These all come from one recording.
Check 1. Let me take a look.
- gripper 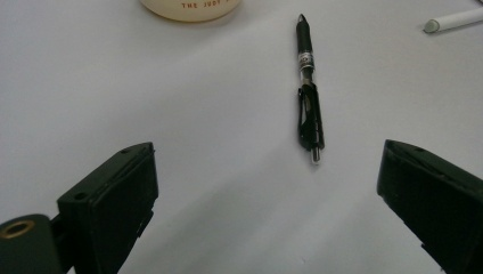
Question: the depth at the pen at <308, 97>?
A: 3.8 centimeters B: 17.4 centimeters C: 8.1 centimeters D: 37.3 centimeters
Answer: B: 17.4 centimeters

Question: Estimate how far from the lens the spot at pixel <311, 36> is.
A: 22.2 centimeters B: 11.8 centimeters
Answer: A: 22.2 centimeters

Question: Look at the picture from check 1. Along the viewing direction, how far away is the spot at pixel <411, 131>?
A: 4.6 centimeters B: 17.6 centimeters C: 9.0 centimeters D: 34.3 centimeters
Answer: B: 17.6 centimeters

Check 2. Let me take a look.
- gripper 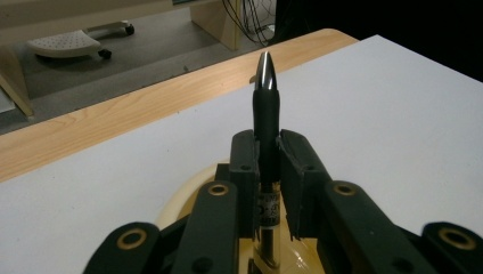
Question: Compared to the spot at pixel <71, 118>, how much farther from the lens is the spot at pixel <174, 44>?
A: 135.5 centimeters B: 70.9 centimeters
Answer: A: 135.5 centimeters

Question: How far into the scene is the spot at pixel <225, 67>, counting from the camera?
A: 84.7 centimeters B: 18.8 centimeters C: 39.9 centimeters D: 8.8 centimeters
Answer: C: 39.9 centimeters

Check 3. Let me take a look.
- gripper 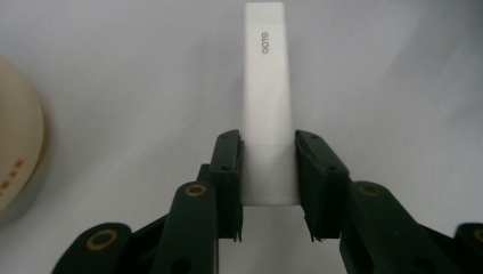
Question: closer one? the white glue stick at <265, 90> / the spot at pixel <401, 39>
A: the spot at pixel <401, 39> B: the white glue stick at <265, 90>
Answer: B: the white glue stick at <265, 90>

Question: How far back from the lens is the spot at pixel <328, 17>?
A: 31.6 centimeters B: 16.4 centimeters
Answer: B: 16.4 centimeters

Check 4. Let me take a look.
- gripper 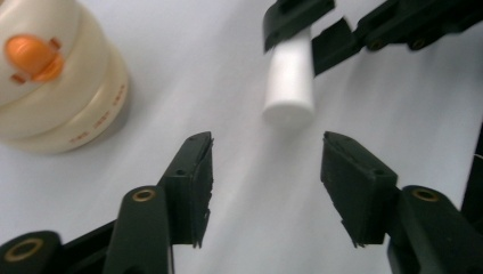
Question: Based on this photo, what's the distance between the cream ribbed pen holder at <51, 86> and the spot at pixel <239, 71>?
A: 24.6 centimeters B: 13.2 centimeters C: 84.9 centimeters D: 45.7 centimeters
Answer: B: 13.2 centimeters

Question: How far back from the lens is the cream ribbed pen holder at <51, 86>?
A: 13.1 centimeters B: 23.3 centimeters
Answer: A: 13.1 centimeters

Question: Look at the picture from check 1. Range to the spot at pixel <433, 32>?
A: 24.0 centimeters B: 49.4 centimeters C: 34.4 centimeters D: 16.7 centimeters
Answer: A: 24.0 centimeters

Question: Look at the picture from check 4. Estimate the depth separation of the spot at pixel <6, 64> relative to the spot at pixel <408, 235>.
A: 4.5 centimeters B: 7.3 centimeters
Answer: A: 4.5 centimeters

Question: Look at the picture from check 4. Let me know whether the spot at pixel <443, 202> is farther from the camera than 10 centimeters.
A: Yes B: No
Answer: B: No

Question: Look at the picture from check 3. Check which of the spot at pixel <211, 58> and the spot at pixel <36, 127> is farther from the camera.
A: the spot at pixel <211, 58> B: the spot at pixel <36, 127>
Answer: A: the spot at pixel <211, 58>

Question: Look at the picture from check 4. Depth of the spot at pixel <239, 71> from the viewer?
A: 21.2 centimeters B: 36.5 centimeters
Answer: A: 21.2 centimeters

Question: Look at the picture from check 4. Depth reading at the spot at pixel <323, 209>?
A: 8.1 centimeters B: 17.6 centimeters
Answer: B: 17.6 centimeters

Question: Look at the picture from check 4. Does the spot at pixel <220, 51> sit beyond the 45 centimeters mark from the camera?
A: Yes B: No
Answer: B: No

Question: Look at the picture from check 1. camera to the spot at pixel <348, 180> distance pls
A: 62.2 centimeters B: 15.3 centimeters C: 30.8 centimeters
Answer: B: 15.3 centimeters

